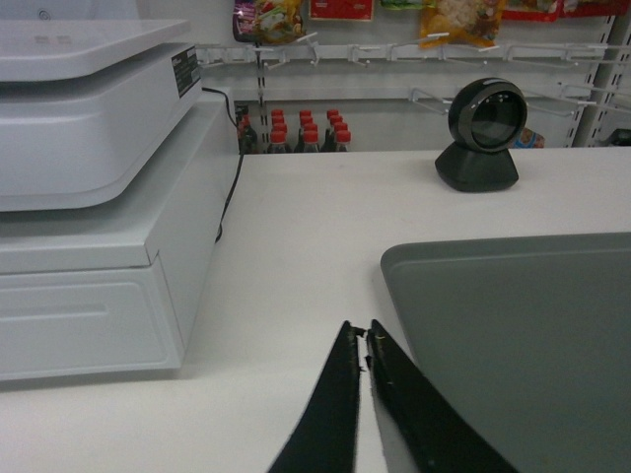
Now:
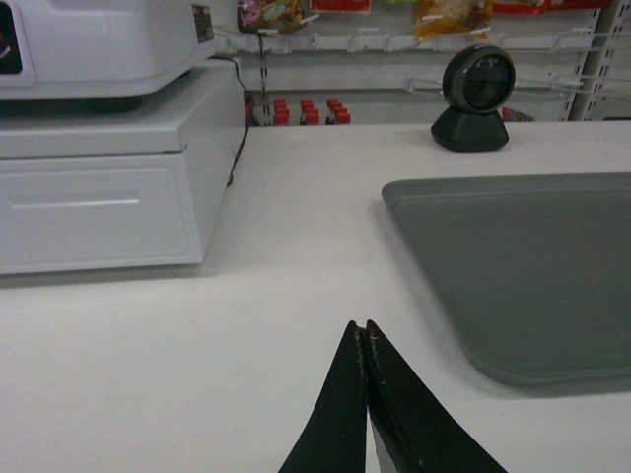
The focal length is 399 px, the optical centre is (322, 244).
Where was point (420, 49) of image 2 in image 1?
[425, 58]
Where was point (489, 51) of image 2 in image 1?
[499, 88]
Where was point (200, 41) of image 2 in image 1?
[182, 94]
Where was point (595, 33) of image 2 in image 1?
[608, 44]
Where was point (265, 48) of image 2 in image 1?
[262, 58]
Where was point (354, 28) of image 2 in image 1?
[356, 36]
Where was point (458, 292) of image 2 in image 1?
[464, 404]
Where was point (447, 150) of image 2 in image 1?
[452, 189]
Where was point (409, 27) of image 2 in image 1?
[414, 39]
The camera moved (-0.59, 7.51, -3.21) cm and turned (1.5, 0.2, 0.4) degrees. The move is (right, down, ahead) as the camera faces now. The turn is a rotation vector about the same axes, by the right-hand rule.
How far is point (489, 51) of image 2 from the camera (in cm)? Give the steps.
In image 1: (499, 88)
Lens distortion: small
Without the rotation = (499, 88) rotated by (-1.5, -0.2, -0.4) degrees = (495, 99)
Disparity in y = 99 - 51 = 48 px
Pixels from centre = 99 - 244 = -145 px
Depth = (focal length * move down - pixels from centre * move ahead) / disparity = (399 * 7.51 - (-145) * (-3.21)) / 48 = (2996.49 - 465.45) / 48 = 2531.04 / 48 = 52.7 cm
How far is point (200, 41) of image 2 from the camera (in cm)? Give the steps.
In image 1: (182, 94)
Lens distortion: small
Without the rotation = (182, 94) rotated by (-1.5, -0.2, -0.4) degrees = (181, 107)
Disparity in y = 107 - 41 = 66 px
Pixels from centre = 107 - 244 = -137 px
Depth = (focal length * move down - pixels from centre * move ahead) / disparity = (399 * 7.51 - (-137) * (-3.21)) / 66 = (2996.49 - 439.77) / 66 = 2556.72 / 66 = 38.7 cm
